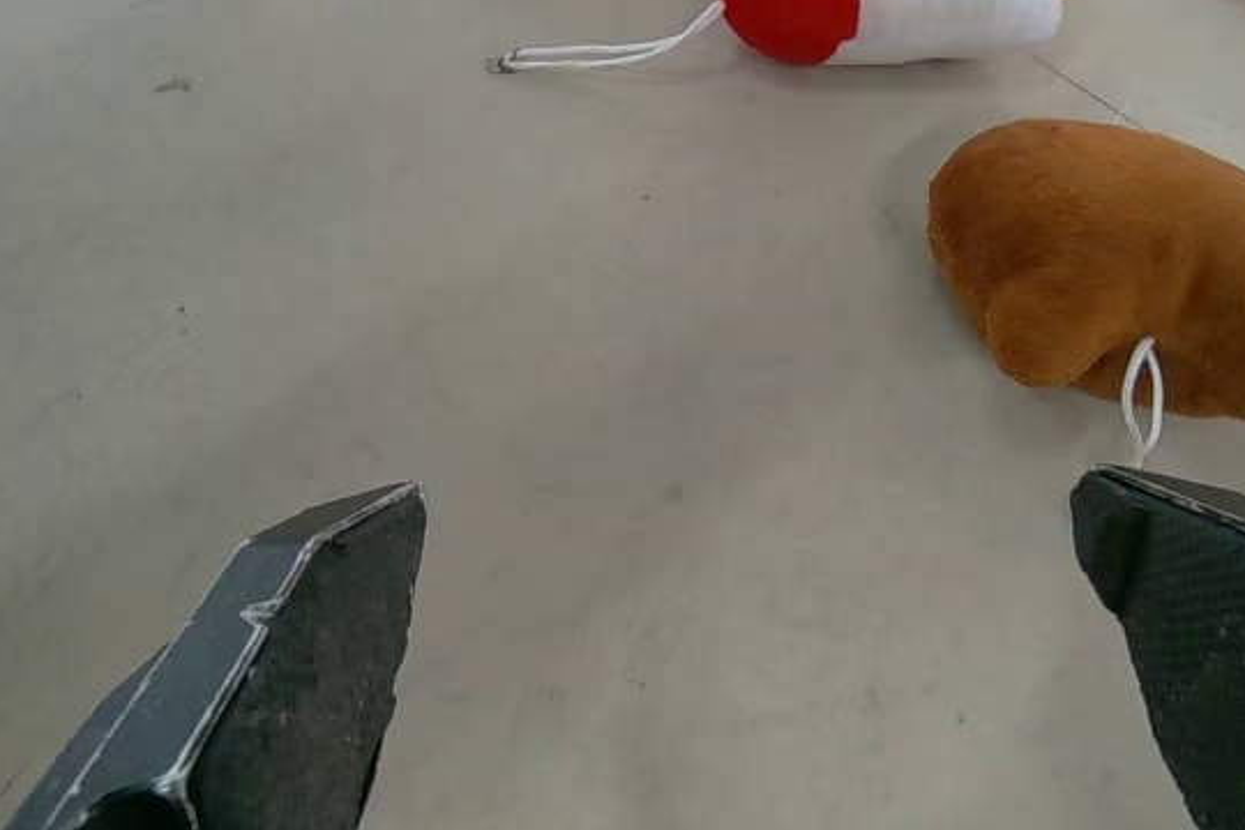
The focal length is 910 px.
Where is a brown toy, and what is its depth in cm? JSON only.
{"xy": [1084, 238], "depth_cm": 20.7}
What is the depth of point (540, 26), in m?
0.277
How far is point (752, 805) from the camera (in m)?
0.177
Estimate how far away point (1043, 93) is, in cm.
29.7
